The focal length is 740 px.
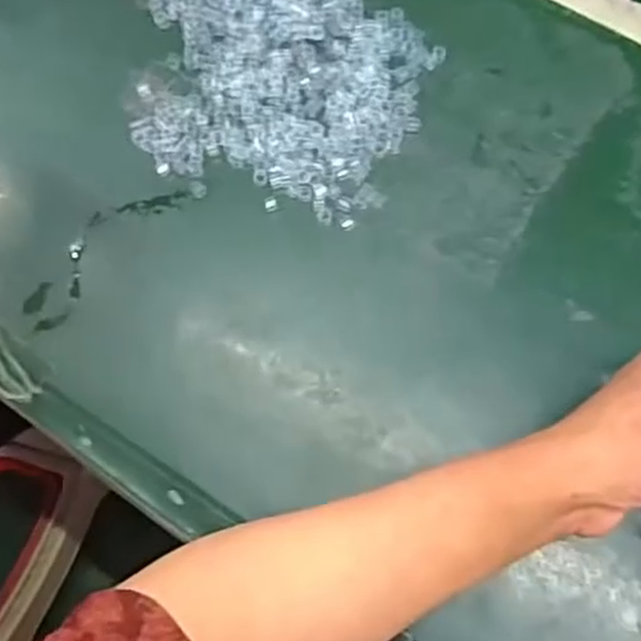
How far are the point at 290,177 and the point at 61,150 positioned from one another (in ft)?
0.506

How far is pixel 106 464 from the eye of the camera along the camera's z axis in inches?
16.42

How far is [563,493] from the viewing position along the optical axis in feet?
1.093

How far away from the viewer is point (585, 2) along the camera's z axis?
1.633ft

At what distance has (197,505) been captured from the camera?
16.09 inches

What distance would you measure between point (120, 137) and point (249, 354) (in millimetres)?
172

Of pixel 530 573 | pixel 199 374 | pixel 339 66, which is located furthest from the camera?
pixel 339 66

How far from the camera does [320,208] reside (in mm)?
458

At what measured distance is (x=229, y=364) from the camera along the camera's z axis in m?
0.439

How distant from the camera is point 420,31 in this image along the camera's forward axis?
491 millimetres

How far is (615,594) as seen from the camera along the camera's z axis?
1.279 ft

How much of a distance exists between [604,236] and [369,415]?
17.9cm

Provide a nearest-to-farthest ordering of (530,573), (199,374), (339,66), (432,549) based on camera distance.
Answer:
(432,549)
(530,573)
(199,374)
(339,66)

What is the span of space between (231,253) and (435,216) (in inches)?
5.00

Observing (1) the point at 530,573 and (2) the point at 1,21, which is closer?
(1) the point at 530,573

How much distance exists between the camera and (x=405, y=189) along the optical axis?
46.1 centimetres

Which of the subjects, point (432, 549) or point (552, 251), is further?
point (552, 251)

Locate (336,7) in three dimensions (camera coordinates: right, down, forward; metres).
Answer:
(0.011, -0.209, 0.497)

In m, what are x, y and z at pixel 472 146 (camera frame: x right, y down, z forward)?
(0.096, -0.109, 0.468)

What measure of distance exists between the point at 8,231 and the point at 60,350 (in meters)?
0.087

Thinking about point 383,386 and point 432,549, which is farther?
point 383,386

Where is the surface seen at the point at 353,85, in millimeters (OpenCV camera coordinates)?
(21, -151, 479)

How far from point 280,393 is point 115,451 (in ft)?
0.324
